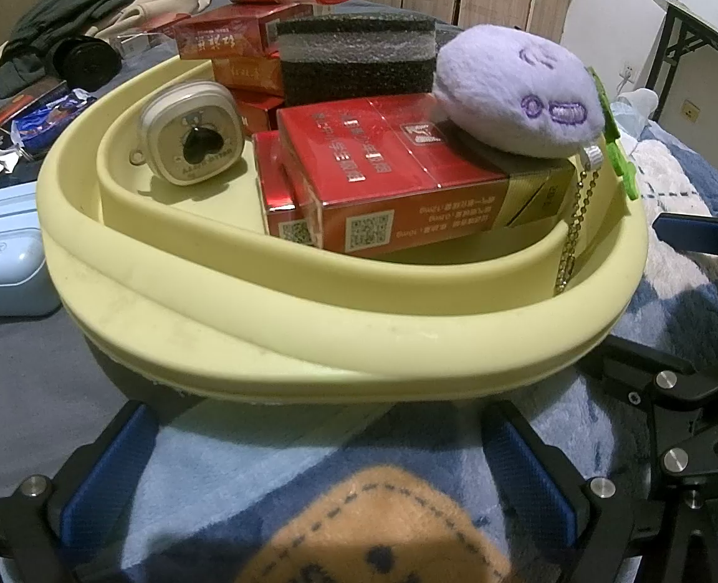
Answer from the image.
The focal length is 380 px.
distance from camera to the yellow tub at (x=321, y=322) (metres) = 0.062
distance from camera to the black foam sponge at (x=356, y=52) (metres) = 0.109
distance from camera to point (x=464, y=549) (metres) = 0.076
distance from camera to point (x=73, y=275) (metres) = 0.068
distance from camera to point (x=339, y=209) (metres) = 0.086
